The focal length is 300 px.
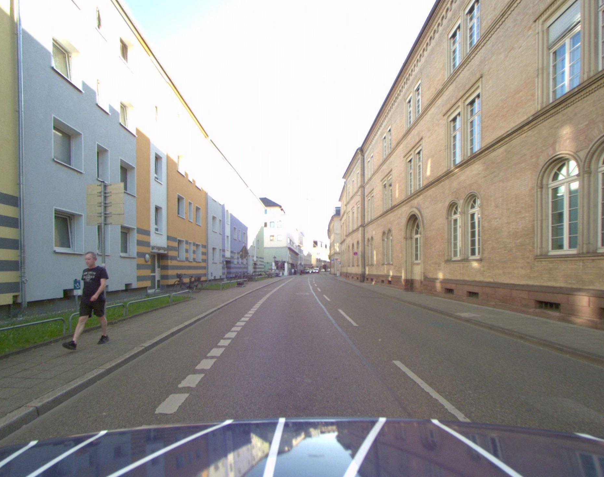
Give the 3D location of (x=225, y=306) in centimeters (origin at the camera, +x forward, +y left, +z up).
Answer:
(1215, 328, -289)

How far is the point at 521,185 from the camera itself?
10.0 metres

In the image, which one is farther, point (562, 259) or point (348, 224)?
point (348, 224)

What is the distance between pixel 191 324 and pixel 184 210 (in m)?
12.7

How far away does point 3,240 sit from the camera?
695cm

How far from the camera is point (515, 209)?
1025cm

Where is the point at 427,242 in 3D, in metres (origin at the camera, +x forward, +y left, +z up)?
(16.68, -6.72, -0.31)

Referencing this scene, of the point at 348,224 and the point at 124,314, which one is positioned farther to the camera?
the point at 348,224

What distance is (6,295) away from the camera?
6.84m

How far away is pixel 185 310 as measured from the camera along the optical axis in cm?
1064

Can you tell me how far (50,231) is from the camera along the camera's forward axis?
840cm

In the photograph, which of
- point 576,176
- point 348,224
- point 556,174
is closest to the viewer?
point 576,176

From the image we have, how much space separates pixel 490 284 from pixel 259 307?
879cm

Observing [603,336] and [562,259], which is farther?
[562,259]

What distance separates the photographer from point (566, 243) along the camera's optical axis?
8549 millimetres

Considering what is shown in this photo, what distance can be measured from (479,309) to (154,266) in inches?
604

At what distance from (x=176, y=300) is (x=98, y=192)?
7323mm

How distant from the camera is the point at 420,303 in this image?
13.5 metres

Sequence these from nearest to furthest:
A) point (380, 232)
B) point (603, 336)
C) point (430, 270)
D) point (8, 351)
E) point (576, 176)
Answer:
1. point (8, 351)
2. point (603, 336)
3. point (576, 176)
4. point (430, 270)
5. point (380, 232)

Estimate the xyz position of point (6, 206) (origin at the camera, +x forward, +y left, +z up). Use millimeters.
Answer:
(7109, 7475, 796)

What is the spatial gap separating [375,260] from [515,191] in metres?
17.6

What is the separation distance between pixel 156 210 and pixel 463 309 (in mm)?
15407

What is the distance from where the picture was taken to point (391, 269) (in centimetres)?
2280
